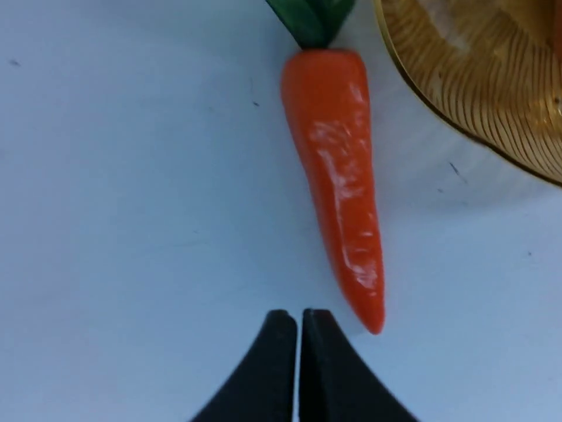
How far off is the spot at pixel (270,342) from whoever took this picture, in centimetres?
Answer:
The spot at pixel (270,342) sits about 9.7 cm away.
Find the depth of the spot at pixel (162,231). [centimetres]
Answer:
Its depth is about 26.4 cm.
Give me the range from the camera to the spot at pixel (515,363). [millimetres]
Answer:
The spot at pixel (515,363) sits about 274 mm away.
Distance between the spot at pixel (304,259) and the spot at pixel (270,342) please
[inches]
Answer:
roughly 6.7 in
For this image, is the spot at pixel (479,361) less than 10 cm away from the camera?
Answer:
No.
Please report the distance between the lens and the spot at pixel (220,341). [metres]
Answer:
Roughly 0.266 m from the viewpoint.
